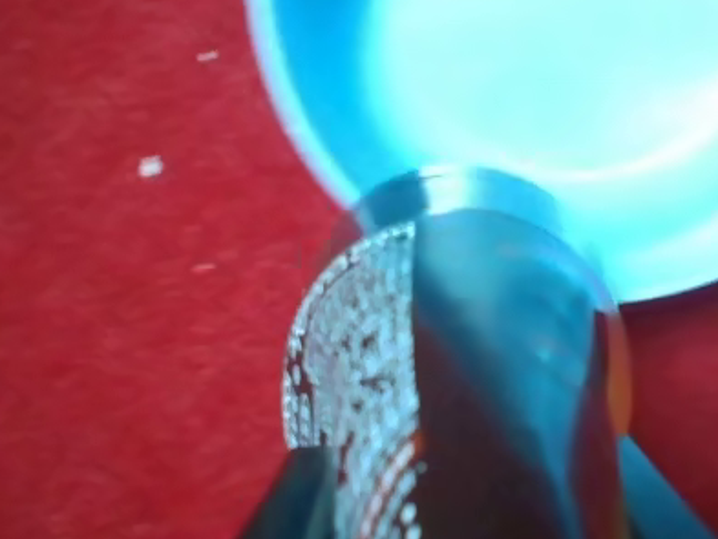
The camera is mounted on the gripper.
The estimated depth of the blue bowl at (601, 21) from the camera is 23.0 cm.
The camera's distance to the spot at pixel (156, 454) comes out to 27.0 cm.
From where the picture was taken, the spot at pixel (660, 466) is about 25.6 cm away.
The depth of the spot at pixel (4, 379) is 27.0 cm.
